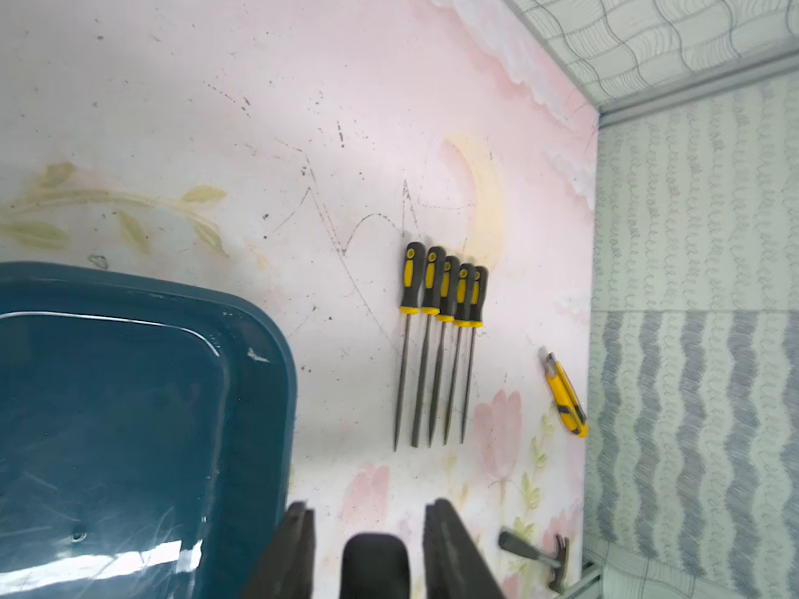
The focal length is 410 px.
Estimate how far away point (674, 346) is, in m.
0.642
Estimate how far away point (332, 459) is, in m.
0.324
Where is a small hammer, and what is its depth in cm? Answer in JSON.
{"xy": [513, 544], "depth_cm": 48.1}
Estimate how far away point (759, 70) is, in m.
0.602
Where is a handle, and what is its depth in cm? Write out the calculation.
Pixel: (416, 251)
Edges: (408, 314), (417, 242)
Size in the image = sqrt((417 - 408)**2 + (314 - 242)**2) = 73 px
True size ~ 6.2 cm
Depth = focal length * true size / size in the image = 410 * 6.2 / 73 = 34.8 cm
